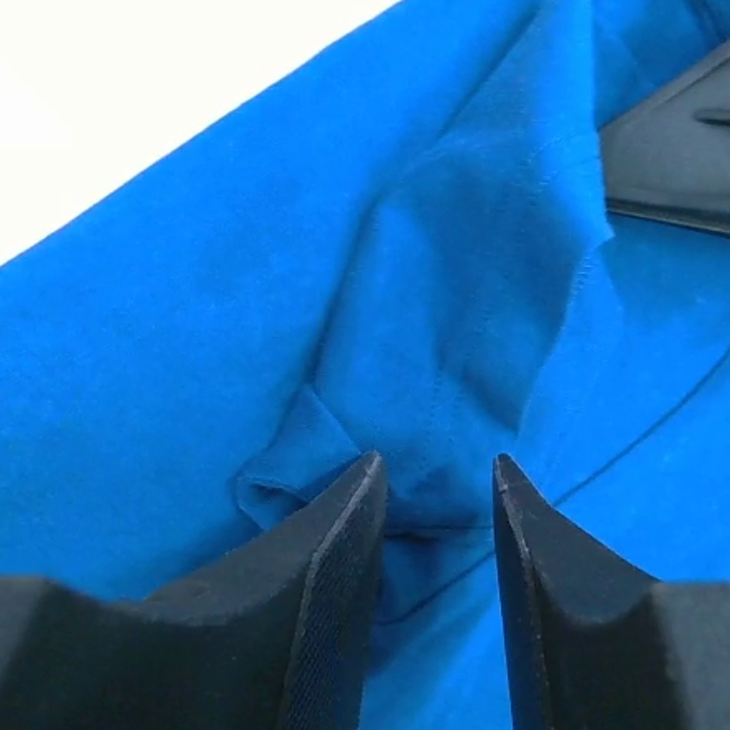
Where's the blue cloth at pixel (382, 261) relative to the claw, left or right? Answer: left
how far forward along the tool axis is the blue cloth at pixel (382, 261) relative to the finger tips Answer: 1.6 inches
